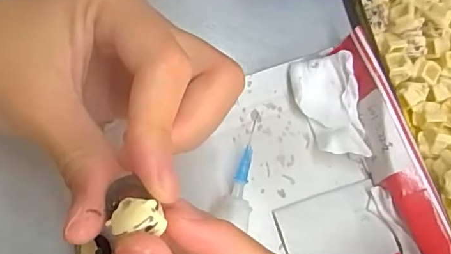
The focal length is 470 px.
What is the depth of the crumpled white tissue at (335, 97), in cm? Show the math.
Endpoints: (318, 56), (338, 155)
Physical size ≈ 5.0 cm
Size in the image = √((338 - 318)² + (155 - 56)²) = 101 px
Depth = focal length · physical size / size in the image = 470 · 5.0 / 101 = 23.3 cm
